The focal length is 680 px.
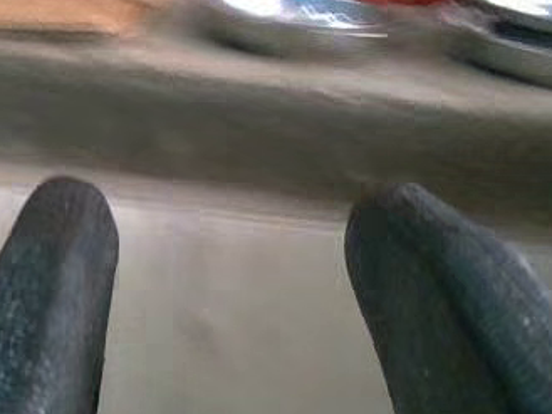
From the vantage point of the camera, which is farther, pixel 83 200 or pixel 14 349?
pixel 83 200

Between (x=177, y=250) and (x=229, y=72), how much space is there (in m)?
0.132

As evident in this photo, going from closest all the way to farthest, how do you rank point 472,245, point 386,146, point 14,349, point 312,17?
point 14,349 < point 472,245 < point 386,146 < point 312,17

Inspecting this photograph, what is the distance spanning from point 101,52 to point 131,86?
0.138 feet

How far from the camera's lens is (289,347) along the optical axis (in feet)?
1.719

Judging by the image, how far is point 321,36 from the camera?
46.8cm

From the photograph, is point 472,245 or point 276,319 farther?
point 276,319

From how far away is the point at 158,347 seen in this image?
52.6 cm

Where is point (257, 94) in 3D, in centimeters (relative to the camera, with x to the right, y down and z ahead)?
(-1.2, -7.2, 43.0)

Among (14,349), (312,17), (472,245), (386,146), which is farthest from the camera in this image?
(312,17)

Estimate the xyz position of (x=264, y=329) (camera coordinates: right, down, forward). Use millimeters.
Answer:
(-10, 90, 516)

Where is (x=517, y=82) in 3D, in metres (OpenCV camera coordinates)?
(0.169, -0.089, 0.504)

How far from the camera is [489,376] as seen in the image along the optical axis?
67 millimetres

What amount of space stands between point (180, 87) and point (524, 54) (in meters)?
0.242

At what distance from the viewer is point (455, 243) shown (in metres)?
0.081

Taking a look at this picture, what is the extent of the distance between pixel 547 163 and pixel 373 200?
39.0cm

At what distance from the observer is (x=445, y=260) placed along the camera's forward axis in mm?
79

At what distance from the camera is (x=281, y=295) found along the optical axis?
0.501m

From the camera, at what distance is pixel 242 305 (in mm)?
506

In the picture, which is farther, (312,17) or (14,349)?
(312,17)

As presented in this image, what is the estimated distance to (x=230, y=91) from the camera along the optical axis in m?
0.428

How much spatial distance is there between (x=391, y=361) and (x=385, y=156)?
0.367m

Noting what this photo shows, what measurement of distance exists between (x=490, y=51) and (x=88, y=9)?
0.309 m
